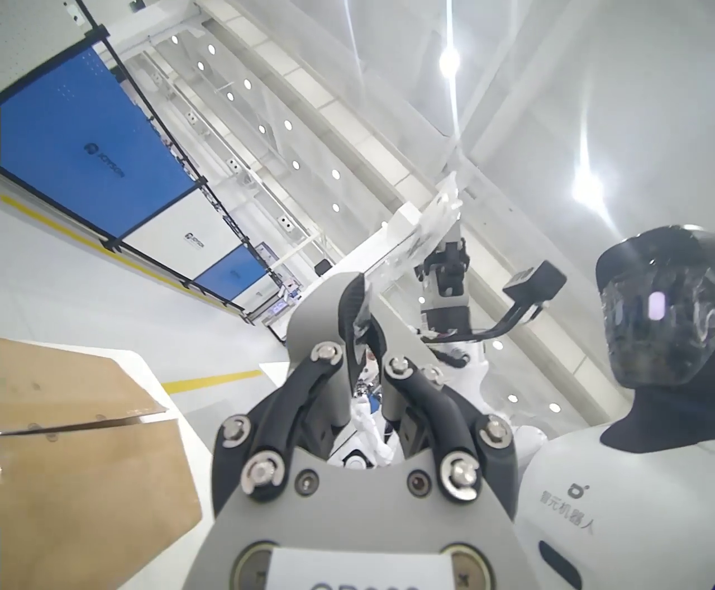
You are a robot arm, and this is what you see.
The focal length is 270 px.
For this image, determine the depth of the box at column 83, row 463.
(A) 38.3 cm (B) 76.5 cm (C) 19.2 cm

C

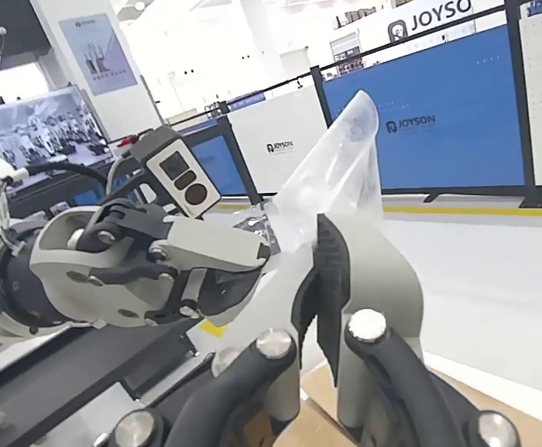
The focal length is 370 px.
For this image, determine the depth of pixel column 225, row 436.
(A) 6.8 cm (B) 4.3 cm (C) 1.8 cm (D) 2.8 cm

A

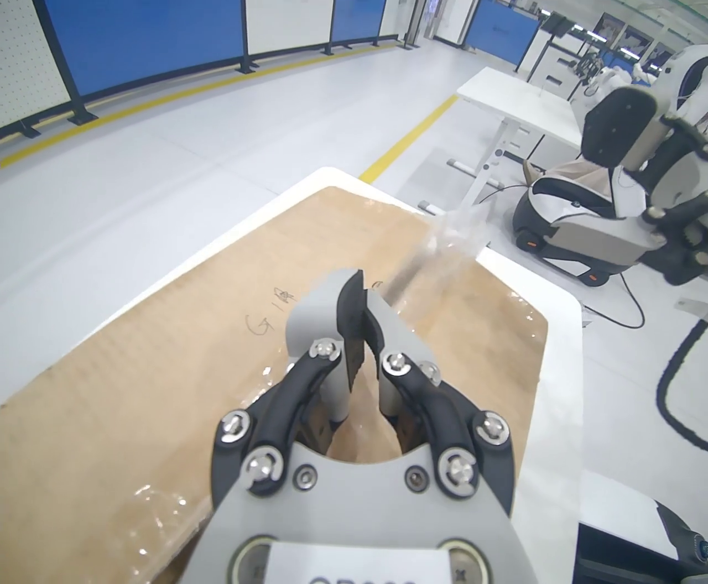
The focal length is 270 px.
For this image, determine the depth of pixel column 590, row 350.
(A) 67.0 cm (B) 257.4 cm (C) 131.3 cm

C

